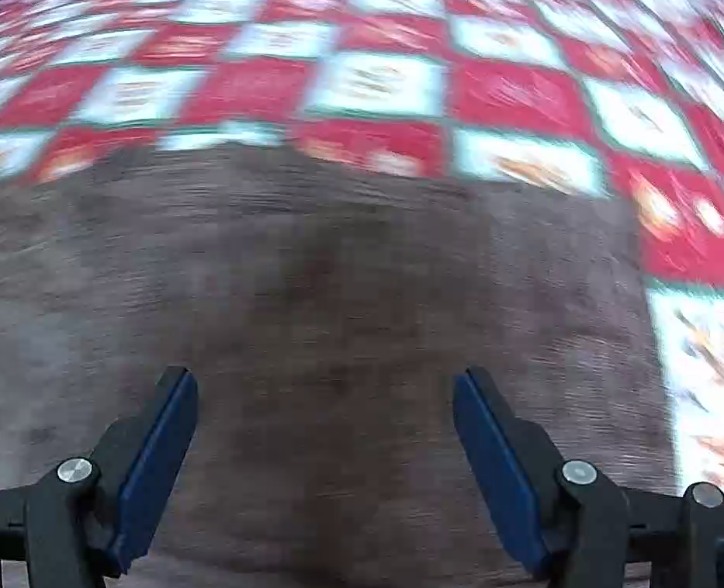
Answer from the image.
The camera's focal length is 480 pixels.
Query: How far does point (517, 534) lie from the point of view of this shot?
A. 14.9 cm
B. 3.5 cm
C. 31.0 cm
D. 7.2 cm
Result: D
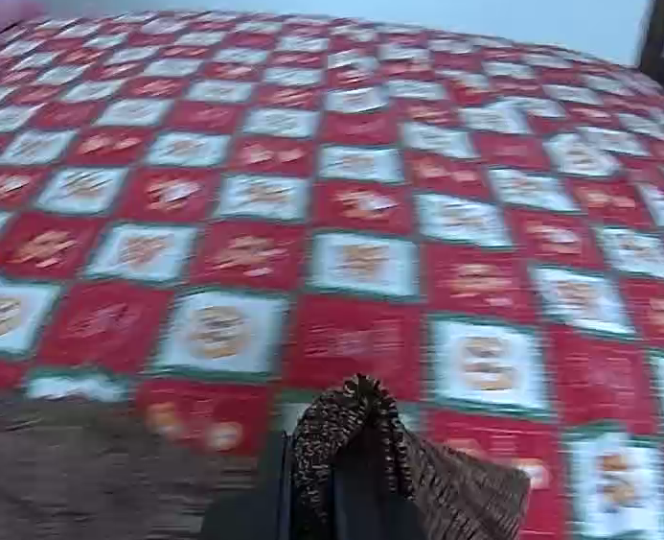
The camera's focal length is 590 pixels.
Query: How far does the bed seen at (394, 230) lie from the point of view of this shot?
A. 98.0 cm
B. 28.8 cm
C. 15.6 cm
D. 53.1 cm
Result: D
